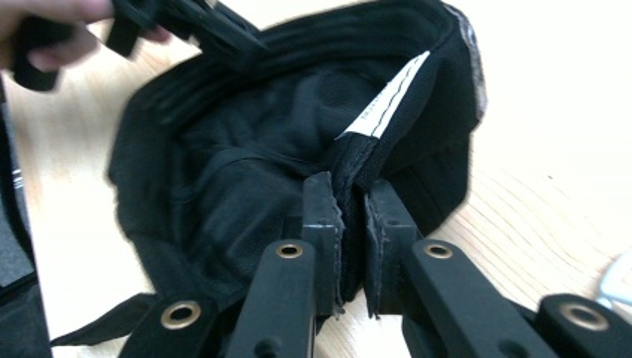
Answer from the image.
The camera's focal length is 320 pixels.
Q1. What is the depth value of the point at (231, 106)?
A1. About 21.7 cm

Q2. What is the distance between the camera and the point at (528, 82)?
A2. About 24.8 cm

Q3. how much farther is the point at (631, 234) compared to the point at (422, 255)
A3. About 9.7 cm

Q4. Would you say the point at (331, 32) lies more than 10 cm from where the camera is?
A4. Yes

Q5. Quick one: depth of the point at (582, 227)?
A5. About 16.9 cm

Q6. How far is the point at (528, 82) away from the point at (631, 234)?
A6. About 13.3 cm

